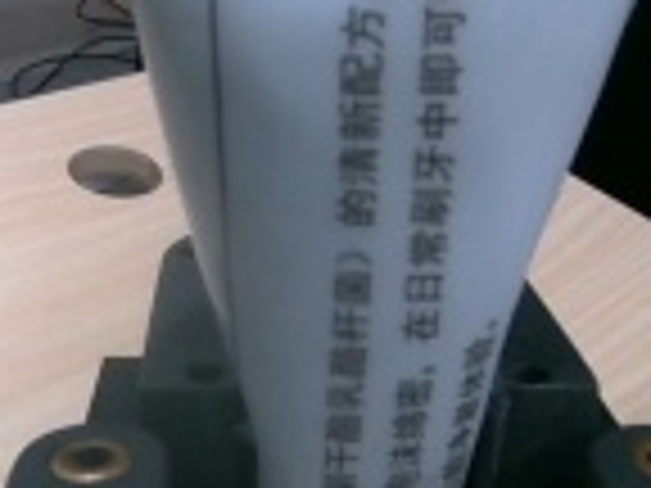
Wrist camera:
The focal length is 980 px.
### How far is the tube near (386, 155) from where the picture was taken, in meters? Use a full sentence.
The distance from the camera to the tube near (386, 155) is 0.059 meters.

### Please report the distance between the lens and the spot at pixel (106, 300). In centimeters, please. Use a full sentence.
Along the camera's viewing axis, the spot at pixel (106, 300) is 42.1 centimeters out.

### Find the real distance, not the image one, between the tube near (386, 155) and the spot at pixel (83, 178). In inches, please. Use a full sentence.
A straight line from the tube near (386, 155) to the spot at pixel (83, 178) would be 17.9 inches long.

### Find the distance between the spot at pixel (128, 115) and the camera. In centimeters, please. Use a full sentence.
The spot at pixel (128, 115) is at a depth of 55.5 centimeters.

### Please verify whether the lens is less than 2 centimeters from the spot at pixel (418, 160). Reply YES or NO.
NO

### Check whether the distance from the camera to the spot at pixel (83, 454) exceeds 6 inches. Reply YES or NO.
NO

